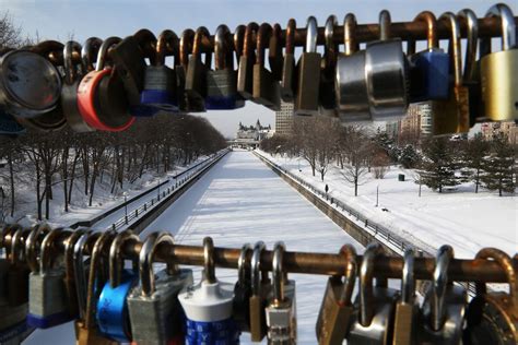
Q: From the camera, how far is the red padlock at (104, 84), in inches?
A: Around 15.3 in
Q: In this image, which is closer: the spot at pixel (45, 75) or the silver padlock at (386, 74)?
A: The silver padlock at (386, 74)
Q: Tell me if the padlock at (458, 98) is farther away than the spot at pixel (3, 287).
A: No
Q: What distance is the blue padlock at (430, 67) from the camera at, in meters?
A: Around 0.337 m
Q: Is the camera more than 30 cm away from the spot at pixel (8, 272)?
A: Yes
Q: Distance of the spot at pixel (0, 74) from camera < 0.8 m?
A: Yes
